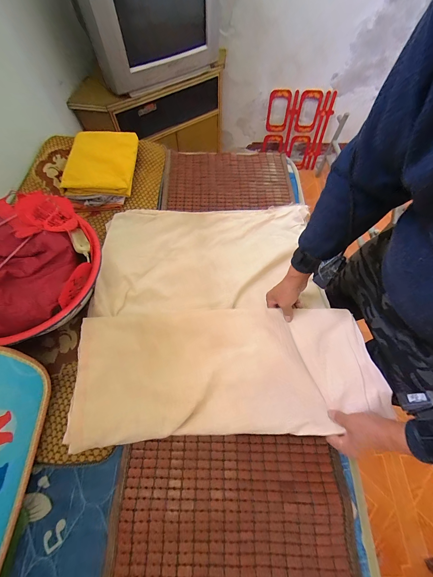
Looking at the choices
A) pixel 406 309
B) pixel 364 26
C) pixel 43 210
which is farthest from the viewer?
pixel 364 26

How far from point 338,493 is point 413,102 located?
2.134 ft

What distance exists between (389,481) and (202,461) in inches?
40.09

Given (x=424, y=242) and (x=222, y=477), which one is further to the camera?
(x=222, y=477)

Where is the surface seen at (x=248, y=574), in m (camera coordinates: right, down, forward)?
(0.059, 0.528, 0.421)

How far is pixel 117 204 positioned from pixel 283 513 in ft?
3.007

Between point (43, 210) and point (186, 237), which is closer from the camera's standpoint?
point (43, 210)

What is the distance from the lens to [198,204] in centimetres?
80.7

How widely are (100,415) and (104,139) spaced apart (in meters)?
0.830

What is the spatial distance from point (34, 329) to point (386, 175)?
0.693 meters

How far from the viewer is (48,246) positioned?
0.539 metres

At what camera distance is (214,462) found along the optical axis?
49.8 centimetres

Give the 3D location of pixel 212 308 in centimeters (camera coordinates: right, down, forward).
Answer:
(-1.1, 5.4, 60.4)

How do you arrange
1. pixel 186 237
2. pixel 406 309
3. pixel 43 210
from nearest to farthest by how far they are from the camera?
pixel 406 309 < pixel 43 210 < pixel 186 237

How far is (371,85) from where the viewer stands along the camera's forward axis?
1.430 m

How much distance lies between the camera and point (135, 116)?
1.184 metres

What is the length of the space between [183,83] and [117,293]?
118.5 cm

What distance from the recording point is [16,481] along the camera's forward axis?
1.426ft

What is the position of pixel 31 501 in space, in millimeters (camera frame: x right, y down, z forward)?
(-374, 431, 461)

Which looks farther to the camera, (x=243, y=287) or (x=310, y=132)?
(x=310, y=132)

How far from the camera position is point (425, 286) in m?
0.323

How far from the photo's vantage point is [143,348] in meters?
0.537

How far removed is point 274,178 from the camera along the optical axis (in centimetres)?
86.9
